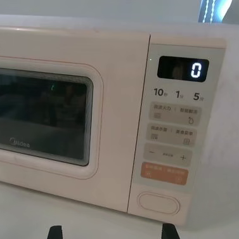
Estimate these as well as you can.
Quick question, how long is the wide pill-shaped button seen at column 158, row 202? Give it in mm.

56 millimeters

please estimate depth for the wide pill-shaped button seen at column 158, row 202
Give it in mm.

340 millimeters

